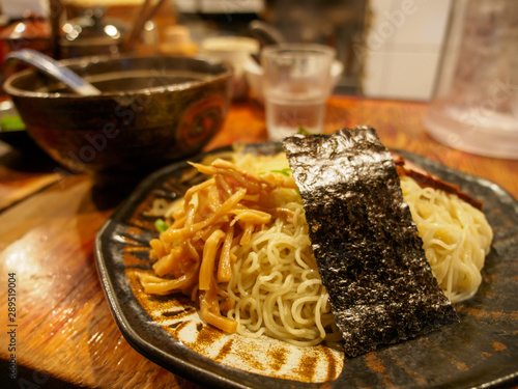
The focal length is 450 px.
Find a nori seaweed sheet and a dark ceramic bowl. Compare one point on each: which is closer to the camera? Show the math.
Nori seaweed sheet: at (366, 241), depth: about 23.3 cm
Dark ceramic bowl: at (124, 112), depth: about 28.9 cm
Depths: 23.3 < 28.9
Closer: nori seaweed sheet
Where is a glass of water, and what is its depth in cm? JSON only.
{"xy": [295, 87], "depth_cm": 42.6}
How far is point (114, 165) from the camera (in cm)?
31.7
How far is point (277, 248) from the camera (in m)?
0.246
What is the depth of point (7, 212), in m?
0.323
